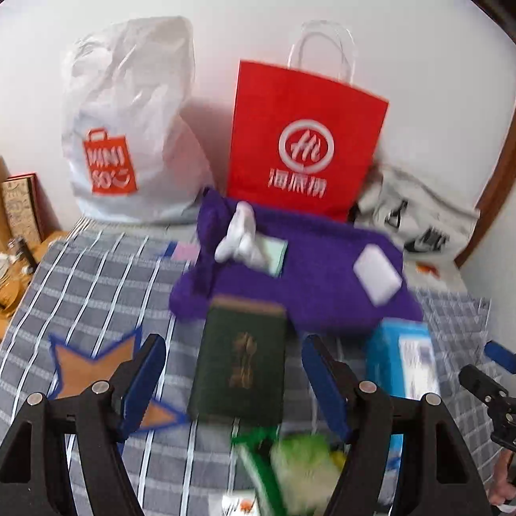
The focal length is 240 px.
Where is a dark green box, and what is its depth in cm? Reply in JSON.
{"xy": [242, 365], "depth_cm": 19.9}
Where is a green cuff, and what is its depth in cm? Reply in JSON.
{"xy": [275, 255], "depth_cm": 36.0}
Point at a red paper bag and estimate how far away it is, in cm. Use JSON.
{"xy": [301, 139], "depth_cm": 30.8}
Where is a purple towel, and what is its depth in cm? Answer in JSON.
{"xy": [317, 270], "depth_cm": 36.3}
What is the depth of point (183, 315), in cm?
27.9
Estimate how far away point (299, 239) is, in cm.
40.4
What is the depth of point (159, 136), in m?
0.249
